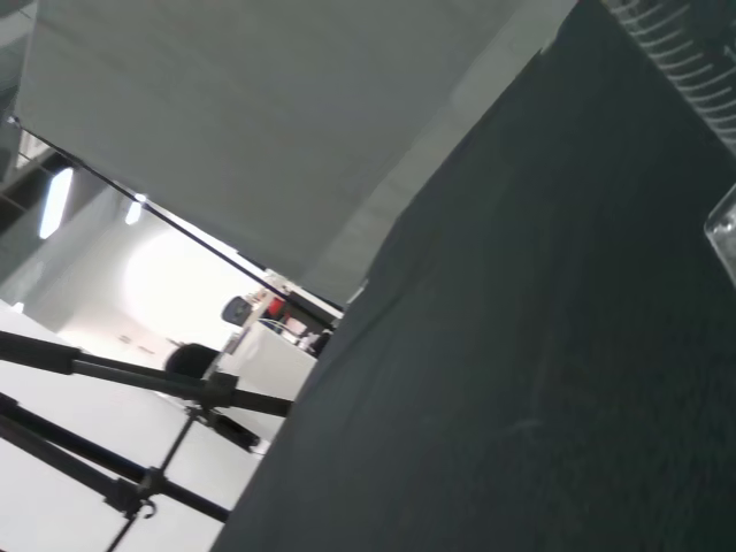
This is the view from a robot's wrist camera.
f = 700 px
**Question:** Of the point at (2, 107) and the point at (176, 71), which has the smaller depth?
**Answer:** the point at (176, 71)

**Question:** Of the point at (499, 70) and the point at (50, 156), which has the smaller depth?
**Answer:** the point at (499, 70)

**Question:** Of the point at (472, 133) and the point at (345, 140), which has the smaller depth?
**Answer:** the point at (472, 133)

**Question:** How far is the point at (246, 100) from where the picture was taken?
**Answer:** 5.8 feet

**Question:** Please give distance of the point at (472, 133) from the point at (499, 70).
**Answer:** 2.6 feet

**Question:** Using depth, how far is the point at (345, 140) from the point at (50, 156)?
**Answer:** 20.2 feet

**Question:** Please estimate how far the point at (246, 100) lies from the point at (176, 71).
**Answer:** 0.6 feet

